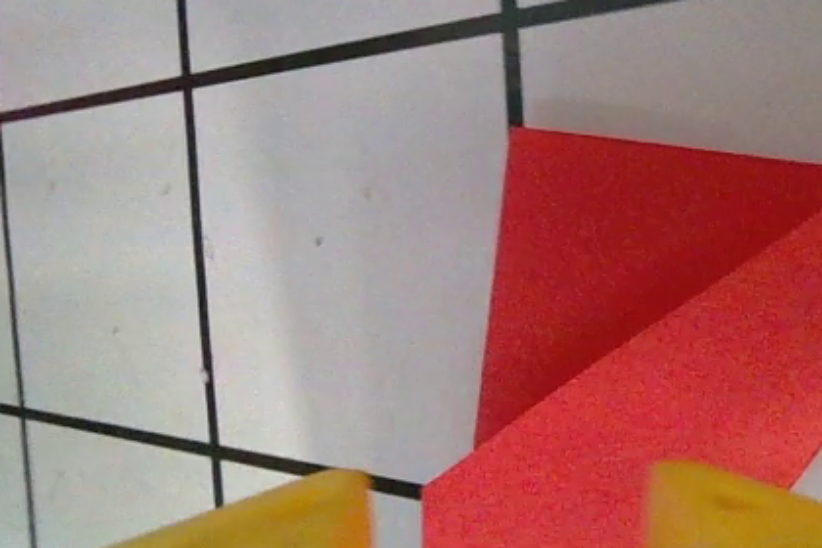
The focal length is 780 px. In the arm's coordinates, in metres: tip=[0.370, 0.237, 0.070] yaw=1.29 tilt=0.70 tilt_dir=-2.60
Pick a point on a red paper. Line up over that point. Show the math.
Red paper: at (748, 374)
Where the gripper would land: (654, 412)
Gap right in the picture ≈ 0.016 m
Gap up in the picture ≈ 0.008 m
Picture right, in the arm's axes = (cos(yaw), sin(yaw)) = (cos(1.29), sin(1.29)) = (0.277, 0.961)
Picture up, in the arm's axes = (-sin(yaw), cos(yaw)) = (-0.961, 0.277)
Move = gap right · picture right + gap up · picture up = 0.016 · (0.277, 0.961) + 0.008 · (-0.961, 0.277) = (-0.003, 0.018) m
Goal = tip + move = (0.370, 0.237) + (-0.003, 0.018) = (0.367, 0.255) m
Distance to move = √((-0.003)² + 0.018²) = 0.018 m
Lined up to begin with (within 0.02 m)? 0.018 < 0.02, so yes
